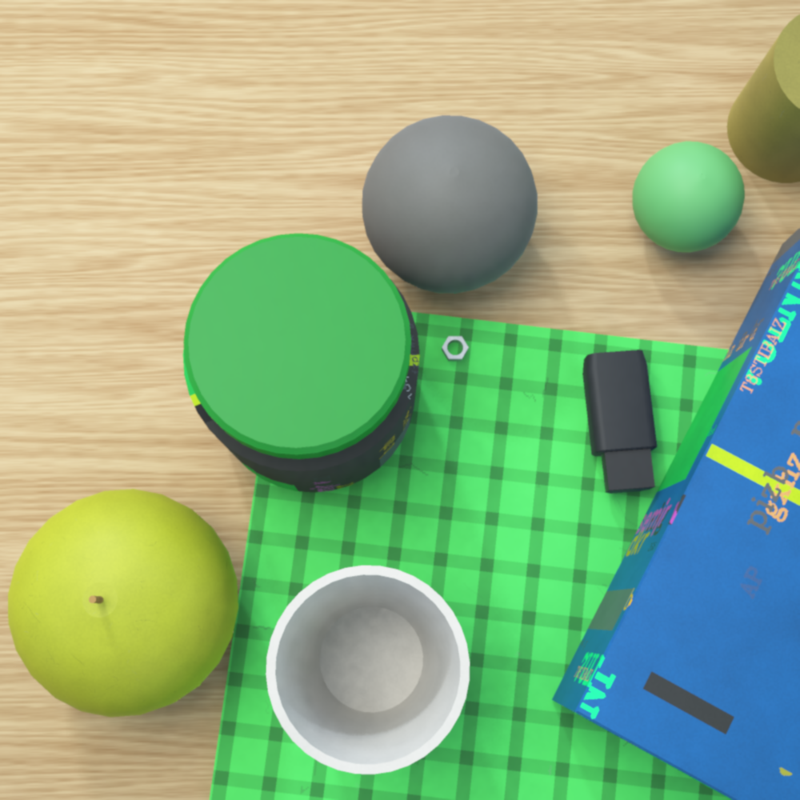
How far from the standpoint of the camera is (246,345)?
15.17 inches

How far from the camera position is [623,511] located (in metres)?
0.472

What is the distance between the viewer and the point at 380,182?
0.440 metres

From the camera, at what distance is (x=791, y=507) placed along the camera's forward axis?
414 millimetres

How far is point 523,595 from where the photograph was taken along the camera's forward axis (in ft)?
1.527

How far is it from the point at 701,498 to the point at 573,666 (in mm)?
88

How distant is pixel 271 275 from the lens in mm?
390

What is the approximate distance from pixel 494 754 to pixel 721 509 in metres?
0.135

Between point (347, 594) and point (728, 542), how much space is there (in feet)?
0.455

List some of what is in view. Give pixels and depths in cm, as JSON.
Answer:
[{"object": "nut", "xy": [458, 341], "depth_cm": 48.1}, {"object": "jar", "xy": [302, 361], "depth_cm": 38.5}]

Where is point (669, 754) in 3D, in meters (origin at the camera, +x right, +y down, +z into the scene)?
(0.094, 0.123, 0.397)

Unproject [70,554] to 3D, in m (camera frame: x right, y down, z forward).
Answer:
(-0.114, 0.054, 0.396)

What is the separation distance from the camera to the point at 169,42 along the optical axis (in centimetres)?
51.1

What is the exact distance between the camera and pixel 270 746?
1.488ft

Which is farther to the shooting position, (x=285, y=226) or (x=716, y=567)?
(x=285, y=226)

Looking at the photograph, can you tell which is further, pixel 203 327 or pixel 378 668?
pixel 378 668

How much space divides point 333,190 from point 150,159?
0.267 feet

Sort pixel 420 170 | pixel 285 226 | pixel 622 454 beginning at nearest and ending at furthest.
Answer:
pixel 420 170 → pixel 622 454 → pixel 285 226
